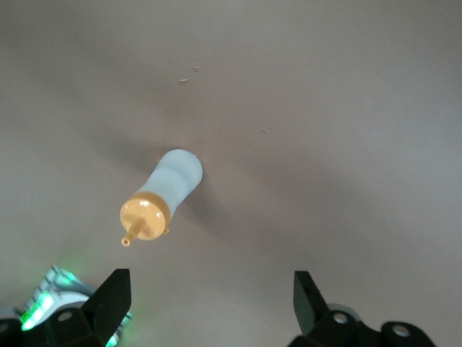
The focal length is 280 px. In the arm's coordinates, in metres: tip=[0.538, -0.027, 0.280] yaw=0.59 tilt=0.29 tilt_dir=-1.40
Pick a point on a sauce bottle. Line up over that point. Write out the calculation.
Sauce bottle: pixel (169, 191)
Spot straight below the gripper: (245, 145)
Error right in the picture: about -0.083 m
Error up in the picture: about -0.025 m
Picture right, in the arm's axes = (cos(yaw), sin(yaw)) = (cos(0.59), sin(0.59)) = (0.831, 0.556)
Picture up, in the arm's axes = (-sin(yaw), cos(yaw)) = (-0.556, 0.831)
Move = error right * picture right + error up * picture up = -0.083 * (0.831, 0.556) + (-0.025) * (-0.556, 0.831) = (-0.055, -0.067) m
Target = tip + move = (0.538, -0.027) + (-0.055, -0.067) = (0.483, -0.094) m
Distance to move = sqrt((-0.055)^2 + (-0.067)^2) = 0.087 m
Already lined up (within 0.02 m)? 0.087 >= 0.02, so no
